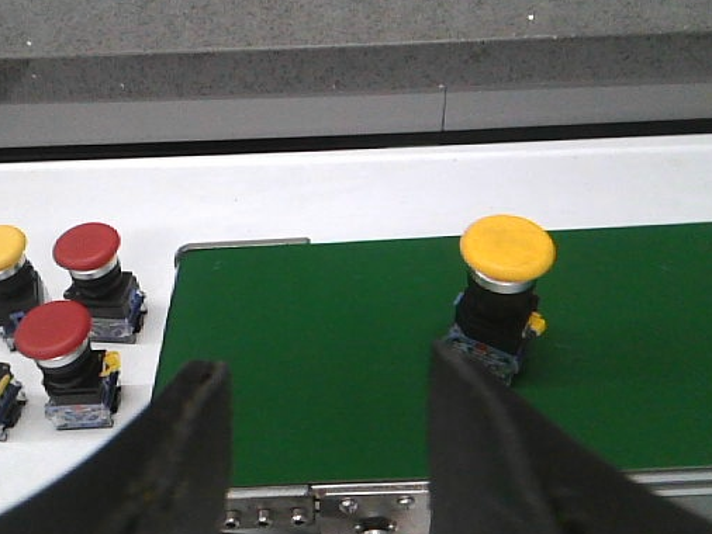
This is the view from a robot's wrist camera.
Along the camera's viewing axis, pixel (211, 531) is 10 cm out.
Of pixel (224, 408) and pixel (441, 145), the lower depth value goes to pixel (224, 408).
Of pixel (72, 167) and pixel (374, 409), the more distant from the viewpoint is pixel (72, 167).
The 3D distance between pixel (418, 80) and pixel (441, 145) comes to 7 cm.
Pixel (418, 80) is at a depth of 54 cm.
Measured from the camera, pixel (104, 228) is 41 cm away.
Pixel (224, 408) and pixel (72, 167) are 52 cm apart.
